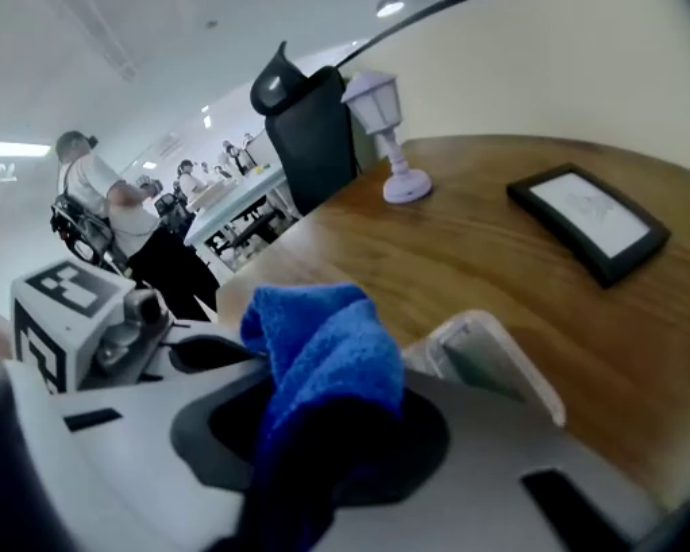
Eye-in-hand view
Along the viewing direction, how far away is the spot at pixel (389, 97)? Its depth is about 19.1 centimeters.
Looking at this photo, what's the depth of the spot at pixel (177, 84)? Close to 164.4 centimeters.
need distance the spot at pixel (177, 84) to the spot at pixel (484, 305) 419.2 centimeters or so.
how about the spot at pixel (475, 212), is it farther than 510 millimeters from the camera no
